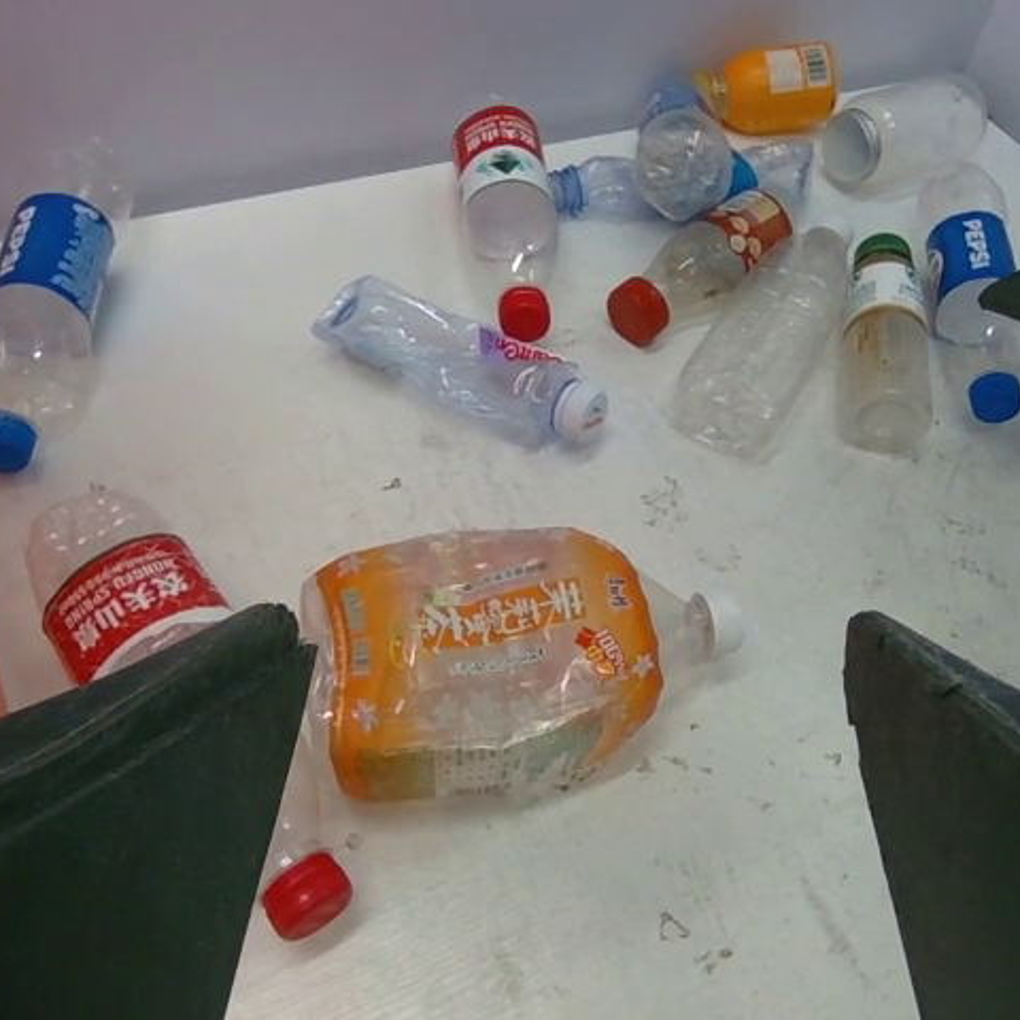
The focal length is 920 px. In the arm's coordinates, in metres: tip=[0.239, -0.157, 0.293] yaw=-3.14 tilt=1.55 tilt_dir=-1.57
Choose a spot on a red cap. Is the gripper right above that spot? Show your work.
Red cap: pixel (309, 893)
Where the gripper would land: (490, 988)
Offset right in the image ≈ -0.072 m
Offset up in the image ≈ 0.022 m
Image right, in the arm's axes = (cos(yaw), sin(yaw)) = (cos(-3.14), sin(-3.14)) = (-1.000, -0.002)
Image up, in the arm's axes = (-sin(yaw), cos(yaw)) = (0.002, -1.000)
Move = offset right * image right + offset up * image up = -0.072 * (-1.000, -0.002) + 0.022 * (0.002, -1.000) = (0.072, -0.022) m
Goal = tip + move = (0.239, -0.157) + (0.072, -0.022) = (0.311, -0.179) m
Length of the move = sqrt(0.072^2 + (-0.022)^2) = 0.075 m
Lined up (within 0.02 m)? 0.075 >= 0.02, so no
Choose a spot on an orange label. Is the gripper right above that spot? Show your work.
Orange label: pixel (496, 685)
Where the gripper would land: (490, 988)
Offset right in the image ≈ -0.010 m
Offset up in the image ≈ 0.104 m
Image right, in the arm's axes = (cos(yaw), sin(yaw)) = (cos(-3.14), sin(-3.14)) = (-1.000, -0.002)
Image up, in the arm's axes = (-sin(yaw), cos(yaw)) = (0.002, -1.000)
Move = offset right * image right + offset up * image up = -0.010 * (-1.000, -0.002) + 0.104 * (0.002, -1.000) = (0.010, -0.104) m
Goal = tip + move = (0.239, -0.157) + (0.010, -0.104) = (0.249, -0.261) m
Length of the move = sqrt(0.010^2 + (-0.104)^2) = 0.104 m
Lined up (within 0.02 m)? 0.104 >= 0.02, so no
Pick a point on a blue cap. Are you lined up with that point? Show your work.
Blue cap: pixel (1, 434)
Where the gripper would land: (490, 988)
Offset right in the image ≈ -0.270 m
Offset up in the image ≈ 0.235 m
Image right, in the arm's axes = (cos(yaw), sin(yaw)) = (cos(-3.14), sin(-3.14)) = (-1.000, -0.002)
Image up, in the arm's axes = (-sin(yaw), cos(yaw)) = (0.002, -1.000)
Move = offset right * image right + offset up * image up = -0.270 * (-1.000, -0.002) + 0.235 * (0.002, -1.000) = (0.270, -0.234) m
Goal = tip + move = (0.239, -0.157) + (0.270, -0.234) = (0.509, -0.391) m
Length of the move = sqrt(0.270^2 + (-0.234)^2) = 0.357 m
Lined up (within 0.02 m)? 0.357 >= 0.02, so no
